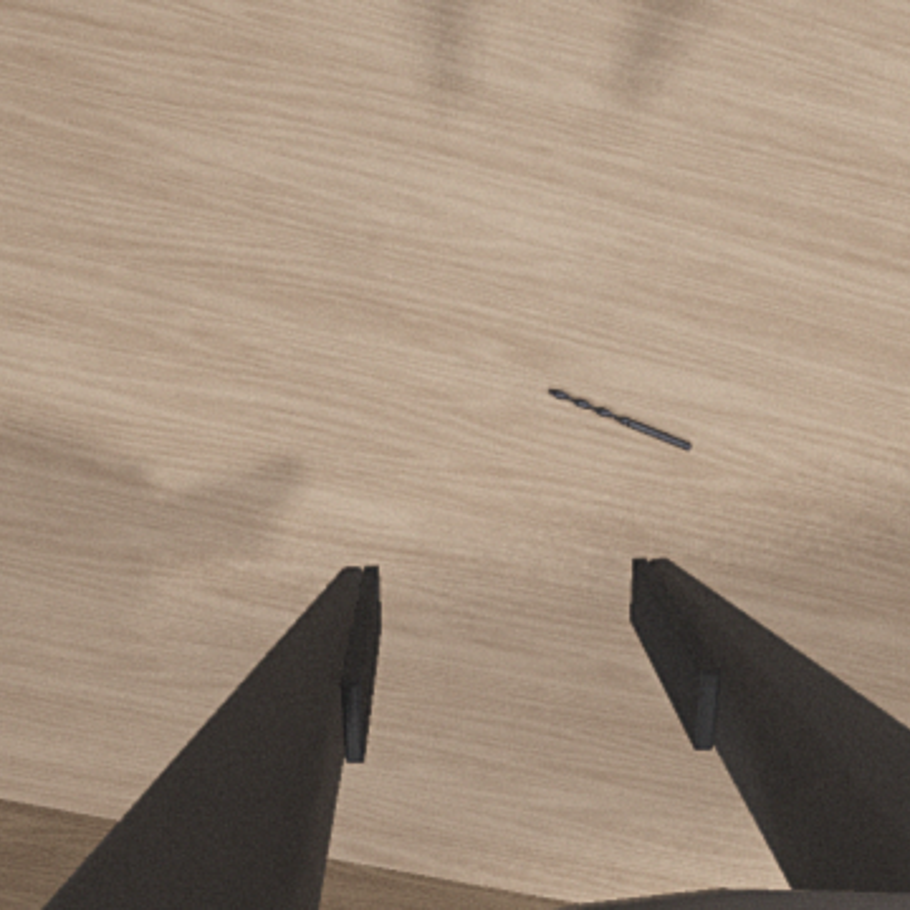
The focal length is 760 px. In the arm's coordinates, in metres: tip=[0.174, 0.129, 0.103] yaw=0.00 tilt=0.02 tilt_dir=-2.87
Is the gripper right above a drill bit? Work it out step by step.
Drill bit: pixel (625, 420)
Spot straight below the gripper: (475, 387)
Error right in the picture ≈ 0.052 m
Error up in the picture ≈ -0.012 m
Picture right, in the arm's axes = (cos(yaw), sin(yaw)) = (cos(0.00), sin(0.00)) = (1.000, 0.000)
Picture up, in the arm's axes = (-sin(yaw), cos(yaw)) = (0.000, 1.000)
Move = error right × picture right + error up × picture up = 0.052 × (1.000, 0.000) + (-0.012) × (0.000, 1.000) = (0.052, -0.012) m
New position = tip + move = (0.174, 0.129) + (0.052, -0.012) = (0.226, 0.117) m
Distance to move = √(0.052² + (-0.012)²) = 0.053 m
Lined up (within 0.02 m)? 0.053 ≥ 0.02, so no
